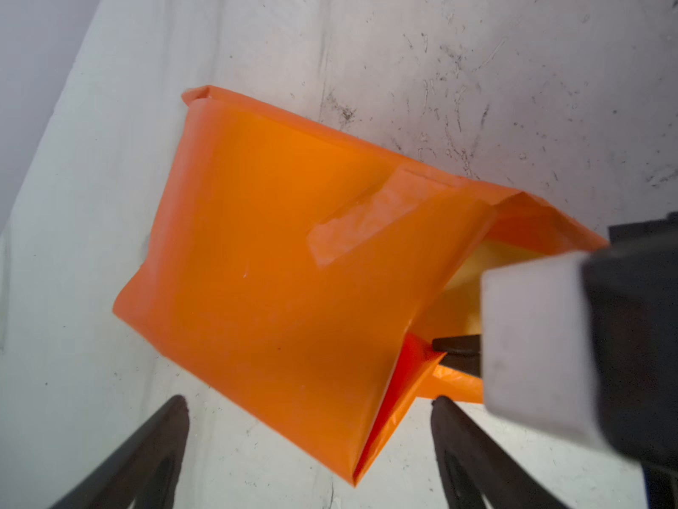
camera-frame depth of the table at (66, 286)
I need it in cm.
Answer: 27.8 cm
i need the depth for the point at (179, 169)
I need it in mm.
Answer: 144 mm
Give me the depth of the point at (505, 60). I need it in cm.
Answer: 18.3 cm
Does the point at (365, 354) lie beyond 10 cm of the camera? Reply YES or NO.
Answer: YES
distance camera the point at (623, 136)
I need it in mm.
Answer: 173 mm
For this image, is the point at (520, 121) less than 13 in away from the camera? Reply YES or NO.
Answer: YES
